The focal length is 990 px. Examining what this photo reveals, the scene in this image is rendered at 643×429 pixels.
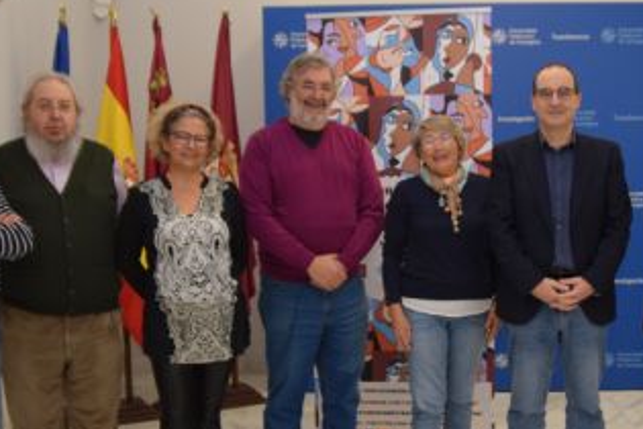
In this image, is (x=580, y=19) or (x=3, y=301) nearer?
(x=3, y=301)

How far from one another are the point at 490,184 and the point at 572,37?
2.48 m

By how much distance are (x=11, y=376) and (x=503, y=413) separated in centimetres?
271

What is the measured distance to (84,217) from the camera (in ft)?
11.1

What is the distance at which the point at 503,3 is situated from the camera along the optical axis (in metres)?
5.68

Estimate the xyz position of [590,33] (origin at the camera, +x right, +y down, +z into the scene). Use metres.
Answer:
(1.53, -1.03, 5.54)

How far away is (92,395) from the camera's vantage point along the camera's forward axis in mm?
3529

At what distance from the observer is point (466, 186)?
3420 millimetres

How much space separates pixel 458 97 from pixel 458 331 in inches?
81.8

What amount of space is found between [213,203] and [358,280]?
0.66 metres

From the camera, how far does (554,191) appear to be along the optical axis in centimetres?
332

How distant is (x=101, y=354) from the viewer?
3.49m

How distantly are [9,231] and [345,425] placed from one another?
4.77 ft

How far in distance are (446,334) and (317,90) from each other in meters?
0.99

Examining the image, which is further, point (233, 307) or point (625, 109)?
point (625, 109)

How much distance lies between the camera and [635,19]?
550 centimetres

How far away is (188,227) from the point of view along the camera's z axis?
3.39m

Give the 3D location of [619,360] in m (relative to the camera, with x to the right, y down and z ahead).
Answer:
(1.72, 0.84, 5.55)

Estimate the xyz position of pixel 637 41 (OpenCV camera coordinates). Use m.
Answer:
(1.80, -0.99, 5.51)

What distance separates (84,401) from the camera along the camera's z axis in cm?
353

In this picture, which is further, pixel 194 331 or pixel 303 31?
pixel 303 31
